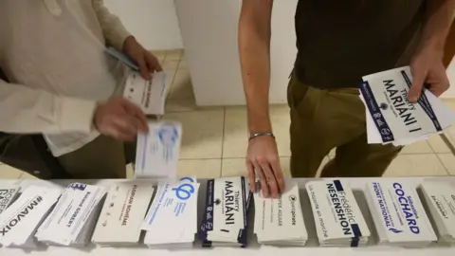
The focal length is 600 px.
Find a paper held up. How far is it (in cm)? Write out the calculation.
Position in the image: (158, 151)
Edges: (149, 177), (169, 121)
Size in pixels = √((169 − 149)² + (177 − 121)²) = 59 px
Real size ≈ 13.1 cm
Depth = focal length × real size ÷ size in pixels = 600 × 13.1 ÷ 59 = 133.2 cm
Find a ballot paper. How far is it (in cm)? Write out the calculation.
Position in the image: (398, 214)
Edges: (374, 181), (423, 246)
Size in pixels = √((423 − 374)² + (246 − 181)²) = 81 px
Real size ≈ 17.2 cm
Depth = focal length × real size ÷ size in pixels = 600 × 17.2 ÷ 81 = 127.4 cm
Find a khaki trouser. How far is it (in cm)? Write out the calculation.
Position in the image: (331, 133)
Edges: (287, 93), (380, 175)
Size in pixels = √((380 − 287)² + (175 − 93)²) = 124 px
Real size ≈ 35.4 cm
Depth = focal length × real size ÷ size in pixels = 600 × 35.4 ÷ 124 = 171.3 cm
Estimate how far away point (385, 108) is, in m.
1.352
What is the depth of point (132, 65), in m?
1.595
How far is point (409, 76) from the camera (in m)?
1.416
